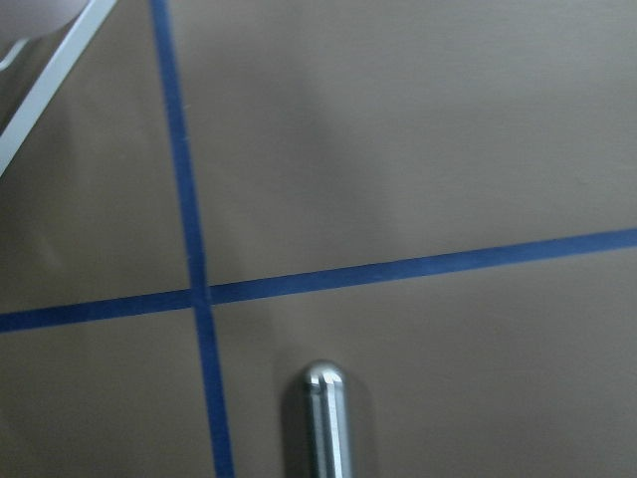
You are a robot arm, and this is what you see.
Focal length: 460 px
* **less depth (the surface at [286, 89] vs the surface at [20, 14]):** the surface at [20, 14]
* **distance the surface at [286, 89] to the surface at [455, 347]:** 15.6 cm
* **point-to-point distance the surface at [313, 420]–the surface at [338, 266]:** 7.6 cm
